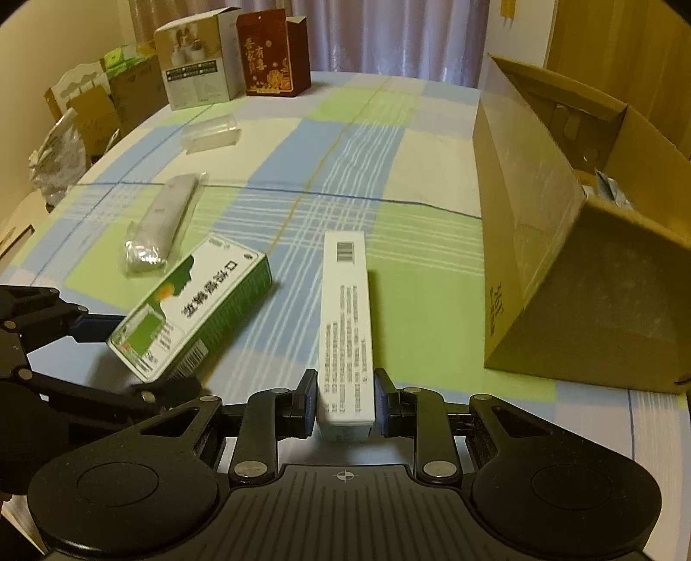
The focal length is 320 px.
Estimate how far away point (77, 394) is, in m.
0.093
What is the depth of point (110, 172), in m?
0.366
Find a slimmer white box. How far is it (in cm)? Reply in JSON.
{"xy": [346, 382], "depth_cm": 12.1}
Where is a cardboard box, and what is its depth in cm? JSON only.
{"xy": [198, 49], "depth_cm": 38.8}
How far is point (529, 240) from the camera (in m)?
0.140
